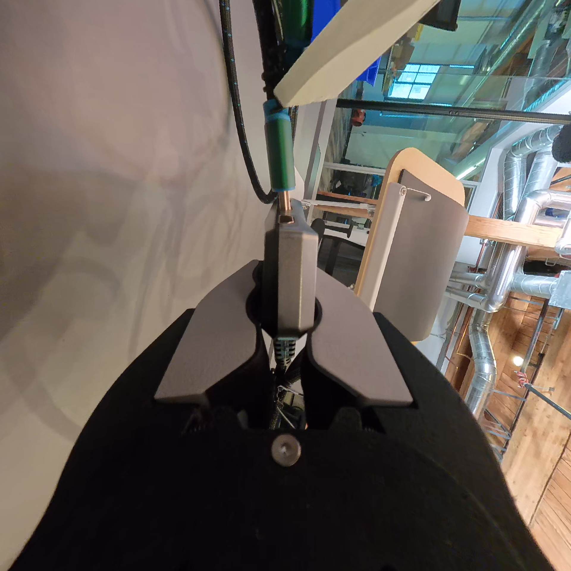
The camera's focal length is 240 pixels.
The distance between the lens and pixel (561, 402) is 245.7 cm.
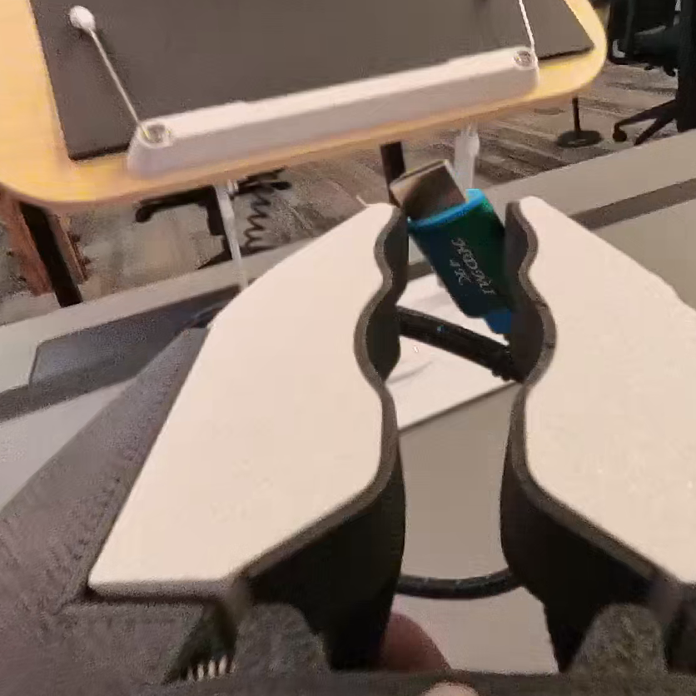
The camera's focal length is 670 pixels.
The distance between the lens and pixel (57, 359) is 55.5 cm.
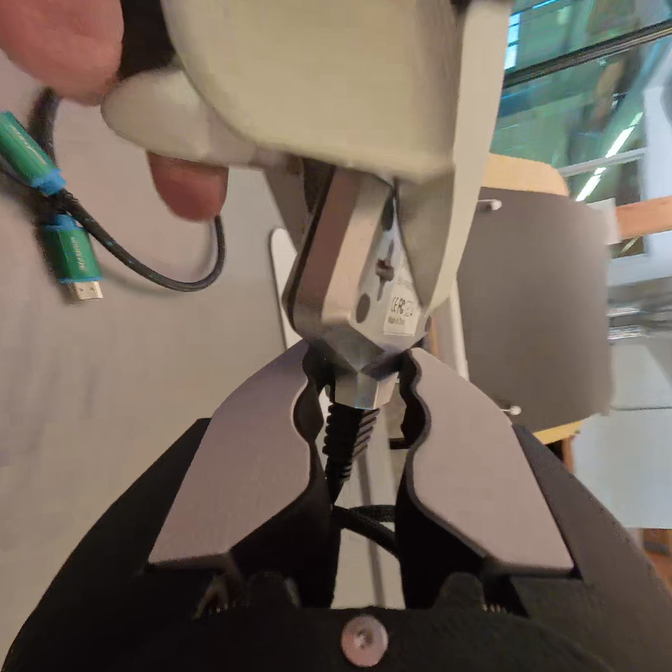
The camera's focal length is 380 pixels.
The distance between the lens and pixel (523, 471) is 7.3 cm.
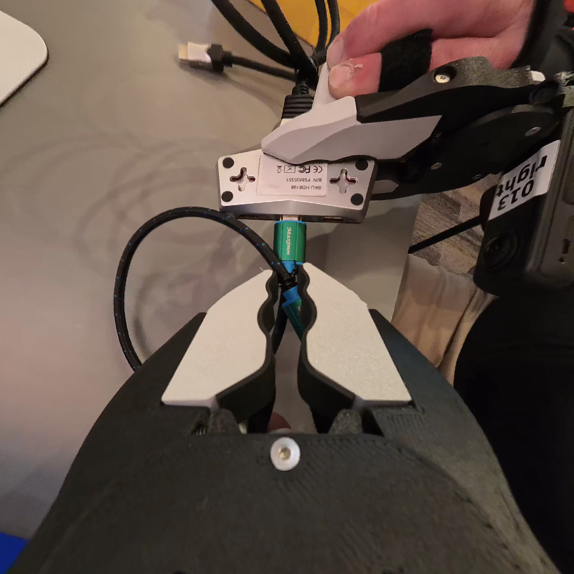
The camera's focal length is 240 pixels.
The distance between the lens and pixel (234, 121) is 26.6 cm.
